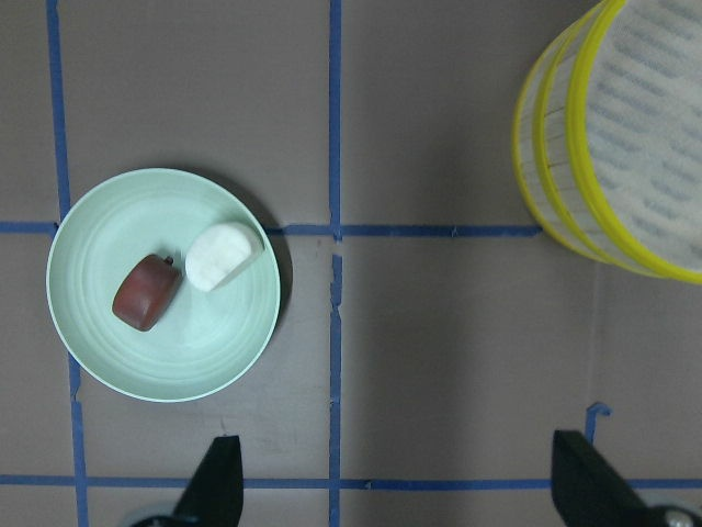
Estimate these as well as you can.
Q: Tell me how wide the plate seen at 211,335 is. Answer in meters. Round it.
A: 0.20 meters.
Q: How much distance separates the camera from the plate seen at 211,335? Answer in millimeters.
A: 461 millimeters.
